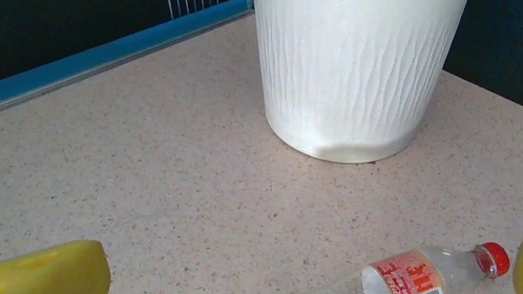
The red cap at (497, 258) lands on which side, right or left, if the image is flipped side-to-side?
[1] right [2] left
[2] left
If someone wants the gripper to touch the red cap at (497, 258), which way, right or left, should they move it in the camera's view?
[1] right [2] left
[1] right
